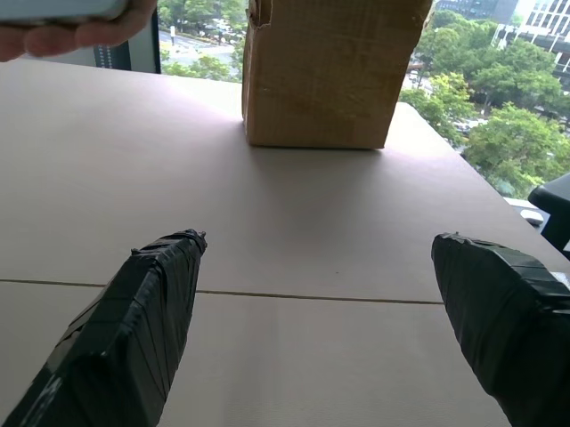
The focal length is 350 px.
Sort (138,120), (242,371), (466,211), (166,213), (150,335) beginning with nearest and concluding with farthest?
(150,335) < (242,371) < (166,213) < (466,211) < (138,120)

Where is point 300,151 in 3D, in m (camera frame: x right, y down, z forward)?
(0.025, -0.075, 0.431)

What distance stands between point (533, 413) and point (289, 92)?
0.359 meters

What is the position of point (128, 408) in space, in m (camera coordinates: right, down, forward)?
(-0.027, 0.035, 0.063)

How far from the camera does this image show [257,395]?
0.538 ft

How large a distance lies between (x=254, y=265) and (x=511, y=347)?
0.184m

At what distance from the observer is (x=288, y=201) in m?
0.326

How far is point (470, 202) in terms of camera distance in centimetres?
37.4

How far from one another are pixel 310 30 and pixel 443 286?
12.75 inches

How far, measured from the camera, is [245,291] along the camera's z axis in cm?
21.9

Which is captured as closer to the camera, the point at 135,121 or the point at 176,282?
the point at 176,282

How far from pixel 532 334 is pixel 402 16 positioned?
1.249 ft

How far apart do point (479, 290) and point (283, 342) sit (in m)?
0.133

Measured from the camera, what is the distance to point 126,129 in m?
0.412

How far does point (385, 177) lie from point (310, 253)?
0.189 meters

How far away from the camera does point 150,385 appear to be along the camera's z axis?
67 mm

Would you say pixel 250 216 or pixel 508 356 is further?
pixel 250 216

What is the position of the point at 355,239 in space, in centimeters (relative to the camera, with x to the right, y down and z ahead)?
(6.1, 2.1, 28.3)

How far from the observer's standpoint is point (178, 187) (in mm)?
316

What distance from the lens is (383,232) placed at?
0.299 meters

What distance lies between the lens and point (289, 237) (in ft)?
0.898

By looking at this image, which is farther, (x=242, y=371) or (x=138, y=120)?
(x=138, y=120)

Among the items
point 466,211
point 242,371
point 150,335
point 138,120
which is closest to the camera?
point 150,335
